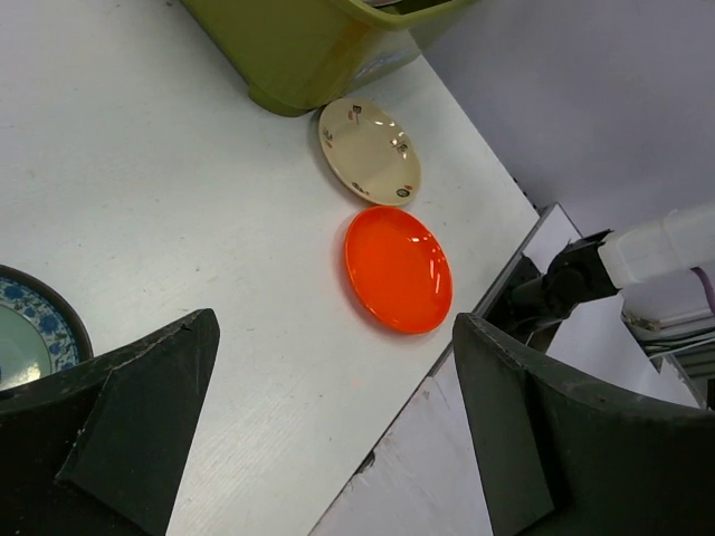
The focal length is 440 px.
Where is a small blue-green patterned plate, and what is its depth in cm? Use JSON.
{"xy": [43, 334], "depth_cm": 28.9}
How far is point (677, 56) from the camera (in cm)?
59.7
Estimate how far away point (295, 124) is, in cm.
49.9
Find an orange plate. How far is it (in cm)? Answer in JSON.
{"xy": [396, 261], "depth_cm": 50.0}
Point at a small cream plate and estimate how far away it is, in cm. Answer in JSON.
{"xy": [369, 150], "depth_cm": 54.8}
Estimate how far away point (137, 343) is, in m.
0.112
